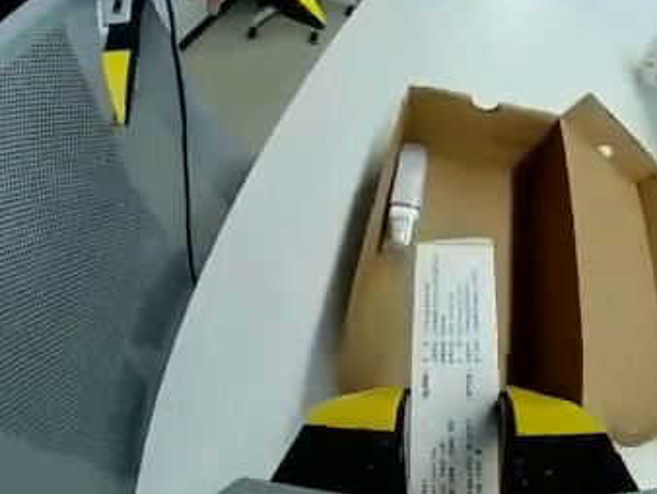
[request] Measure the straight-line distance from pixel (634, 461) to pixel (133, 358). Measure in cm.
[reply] 44.1 centimeters
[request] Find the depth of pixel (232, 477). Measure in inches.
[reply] 11.1 inches
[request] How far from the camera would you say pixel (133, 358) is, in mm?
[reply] 330 millimeters
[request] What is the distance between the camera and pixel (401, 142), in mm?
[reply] 400 millimeters
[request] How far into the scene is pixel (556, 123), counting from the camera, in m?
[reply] 0.332 meters
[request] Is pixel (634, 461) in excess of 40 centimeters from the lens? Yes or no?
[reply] No
